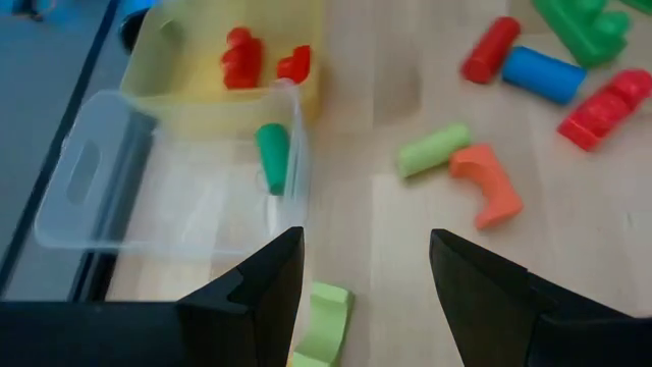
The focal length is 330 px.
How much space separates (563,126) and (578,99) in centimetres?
4.1

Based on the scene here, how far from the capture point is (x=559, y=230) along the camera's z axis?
0.257 meters

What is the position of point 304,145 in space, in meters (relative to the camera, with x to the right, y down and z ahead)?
(-0.022, -0.037, 0.297)

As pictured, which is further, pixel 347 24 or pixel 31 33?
pixel 31 33

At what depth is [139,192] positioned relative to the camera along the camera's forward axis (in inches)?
13.25

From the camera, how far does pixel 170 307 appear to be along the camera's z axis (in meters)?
0.036

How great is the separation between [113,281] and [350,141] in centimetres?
25.9

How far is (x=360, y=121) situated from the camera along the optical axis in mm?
325

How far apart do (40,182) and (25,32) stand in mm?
1096

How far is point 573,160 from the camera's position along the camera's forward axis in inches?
10.87

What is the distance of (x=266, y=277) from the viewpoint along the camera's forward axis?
0.071m

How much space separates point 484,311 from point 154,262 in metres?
0.307

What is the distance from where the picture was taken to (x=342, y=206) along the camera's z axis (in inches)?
11.64

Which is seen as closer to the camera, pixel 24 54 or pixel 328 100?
pixel 328 100

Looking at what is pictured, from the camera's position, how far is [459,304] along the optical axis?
0.084m

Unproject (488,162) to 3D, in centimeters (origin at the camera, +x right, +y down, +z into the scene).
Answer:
(12.4, -1.9, 25.6)

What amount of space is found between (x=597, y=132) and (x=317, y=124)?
23.8cm

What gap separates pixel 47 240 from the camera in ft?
0.791

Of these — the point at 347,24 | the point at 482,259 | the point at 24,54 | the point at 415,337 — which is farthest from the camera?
the point at 24,54

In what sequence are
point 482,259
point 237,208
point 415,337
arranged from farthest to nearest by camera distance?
point 237,208, point 415,337, point 482,259

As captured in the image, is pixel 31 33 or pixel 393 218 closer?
pixel 393 218

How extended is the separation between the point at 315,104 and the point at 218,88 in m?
0.130

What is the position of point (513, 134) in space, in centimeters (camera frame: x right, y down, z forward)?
(16.6, -4.7, 29.3)
